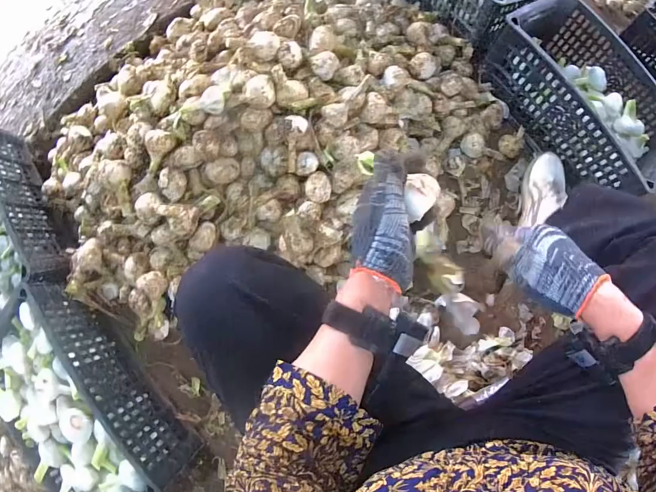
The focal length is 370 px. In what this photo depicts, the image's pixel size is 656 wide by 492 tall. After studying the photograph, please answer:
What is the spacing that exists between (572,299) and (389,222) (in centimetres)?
17.0

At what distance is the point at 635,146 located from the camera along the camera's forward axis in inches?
24.30

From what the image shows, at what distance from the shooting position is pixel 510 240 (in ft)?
0.94

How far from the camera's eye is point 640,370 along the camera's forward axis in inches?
8.29

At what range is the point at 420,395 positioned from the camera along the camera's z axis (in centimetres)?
41.0

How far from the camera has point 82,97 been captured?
2.386ft

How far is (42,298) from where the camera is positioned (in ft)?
1.69

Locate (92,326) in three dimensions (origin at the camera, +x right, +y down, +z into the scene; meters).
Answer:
(-0.492, 0.154, 0.635)

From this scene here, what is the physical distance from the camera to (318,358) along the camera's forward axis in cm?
30.6

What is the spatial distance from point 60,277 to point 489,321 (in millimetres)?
897

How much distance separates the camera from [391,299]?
32.9 centimetres

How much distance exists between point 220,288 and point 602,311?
337 mm

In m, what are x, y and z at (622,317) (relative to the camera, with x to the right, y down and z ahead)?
(0.234, 0.054, 0.221)

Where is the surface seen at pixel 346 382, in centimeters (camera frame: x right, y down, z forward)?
(1.4, 11.7, 30.1)

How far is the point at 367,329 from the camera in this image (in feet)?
1.02
